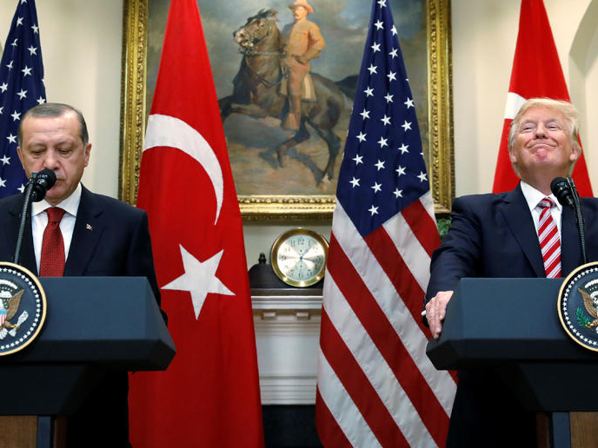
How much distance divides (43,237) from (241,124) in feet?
8.10

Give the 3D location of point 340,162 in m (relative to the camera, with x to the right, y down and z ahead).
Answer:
(0.22, -0.33, 4.77)

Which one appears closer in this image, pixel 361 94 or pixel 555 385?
pixel 555 385

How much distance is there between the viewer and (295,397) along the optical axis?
437 cm

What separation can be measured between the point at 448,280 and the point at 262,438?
188cm

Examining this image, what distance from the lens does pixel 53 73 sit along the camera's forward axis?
4.80m

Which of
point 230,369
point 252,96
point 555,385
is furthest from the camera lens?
point 252,96

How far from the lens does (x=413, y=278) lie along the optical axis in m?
4.00

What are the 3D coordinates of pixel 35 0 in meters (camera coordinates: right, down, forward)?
(-1.42, -1.21, 4.81)

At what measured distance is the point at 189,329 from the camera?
3823 mm

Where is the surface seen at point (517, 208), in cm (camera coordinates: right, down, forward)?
(61, -4, 246)

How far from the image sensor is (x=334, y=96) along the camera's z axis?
190 inches

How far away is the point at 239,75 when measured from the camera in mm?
4845

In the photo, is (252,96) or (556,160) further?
(252,96)

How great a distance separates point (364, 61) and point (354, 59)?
573 millimetres

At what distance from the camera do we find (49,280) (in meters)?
1.84

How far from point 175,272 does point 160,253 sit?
0.38 ft

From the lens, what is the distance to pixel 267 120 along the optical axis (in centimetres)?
481

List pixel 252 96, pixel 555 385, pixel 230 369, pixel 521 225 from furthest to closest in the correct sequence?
pixel 252 96 > pixel 230 369 > pixel 521 225 > pixel 555 385

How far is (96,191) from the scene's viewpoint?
4.72 metres

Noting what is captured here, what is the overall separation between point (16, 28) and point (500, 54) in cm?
253

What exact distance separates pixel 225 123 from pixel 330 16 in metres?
0.84

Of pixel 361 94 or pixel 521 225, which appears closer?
pixel 521 225
